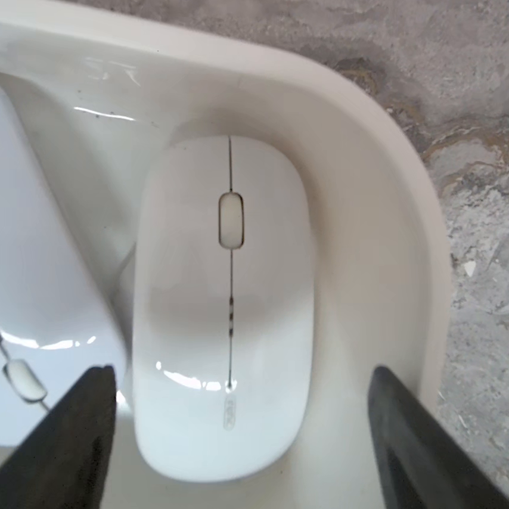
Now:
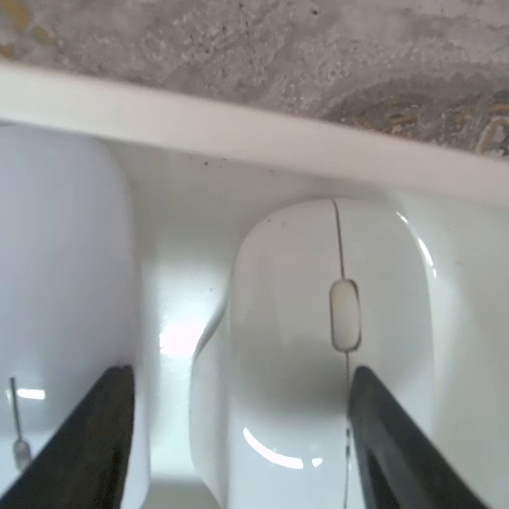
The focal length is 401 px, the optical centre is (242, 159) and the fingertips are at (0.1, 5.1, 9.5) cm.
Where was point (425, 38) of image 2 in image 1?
[276, 17]
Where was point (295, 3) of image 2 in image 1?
out of view
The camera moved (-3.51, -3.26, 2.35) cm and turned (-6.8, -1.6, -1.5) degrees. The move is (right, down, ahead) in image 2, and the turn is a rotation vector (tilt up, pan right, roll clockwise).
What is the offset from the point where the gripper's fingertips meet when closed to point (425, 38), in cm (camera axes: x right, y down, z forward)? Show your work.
Same point in image 1: (276, 17)
Lens distortion: small
Corrected for the turn = (276, 17) rotated by (6.8, 1.6, 1.5) degrees = (294, -39)
Shift in x = 294 - 425 = -131 px
Pixels from centre = 294 - 242 = 52 px
Depth = (focal length * move right - pixels from centre * move ahead) / shift = (401 * (-3.51) - 52 * 2.35) / (-131) = (-1407.51 - 122.2) / (-131) = -1529.71 / (-131) = 11.7 cm
Right of the camera: about 5.4 cm
Down from the camera: about -3.3 cm
Offset = (right, down, depth) - fingertips = (5.4, -3.3, 11.7) - (0.1, 5.1, 9.5) = (5.3, -8.4, 2.2) cm
Between the fingers? no
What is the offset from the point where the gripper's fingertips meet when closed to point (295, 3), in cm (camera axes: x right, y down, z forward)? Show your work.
Same point in image 1: out of view, so can't triangulate
Estimated depth: about 11.1 cm
Right of the camera: about 1.5 cm
Down from the camera: about -4.0 cm
Offset = (right, down, depth) - fingertips = (1.5, -4.0, 11.1) - (0.1, 5.1, 9.5) = (1.4, -9.1, 1.6) cm
Between the fingers? no
